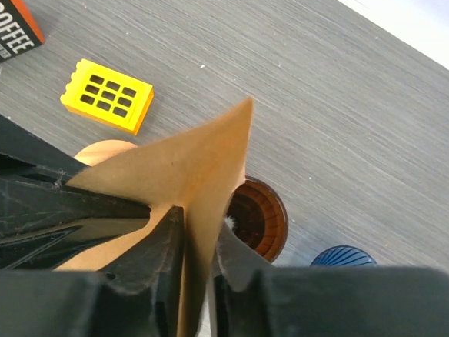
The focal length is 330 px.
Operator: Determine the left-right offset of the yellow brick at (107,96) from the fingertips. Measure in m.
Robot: 0.112 meters left to line up with the yellow brick at (107,96).
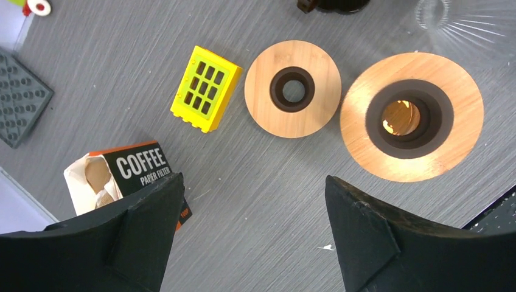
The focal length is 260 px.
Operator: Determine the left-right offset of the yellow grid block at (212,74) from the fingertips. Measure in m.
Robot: 0.058 meters left to line up with the yellow grid block at (212,74).
